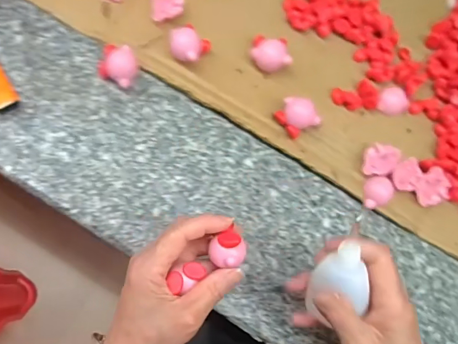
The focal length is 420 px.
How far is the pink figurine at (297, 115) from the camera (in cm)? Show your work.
Edges: (278, 124), (314, 104)
Physical size ≈ 3.8 cm
Size in the image = √((314 - 278)² + (124 - 104)²) = 41 px
Depth = focal length · physical size / size in the image = 420 · 3.8 / 41 = 38.9 cm
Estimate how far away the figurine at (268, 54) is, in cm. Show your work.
Edges: (250, 57), (292, 57)
Physical size ≈ 4.0 cm
Size in the image = 292 - 250 = 42 px
Depth = focal length · physical size / size in the image = 420 · 4.0 / 42 = 40.0 cm
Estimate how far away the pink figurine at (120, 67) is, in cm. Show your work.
Edges: (123, 45), (123, 89)
Physical size ≈ 4.2 cm
Size in the image = 89 - 45 = 44 px
Depth = focal length · physical size / size in the image = 420 · 4.2 / 44 = 40.1 cm
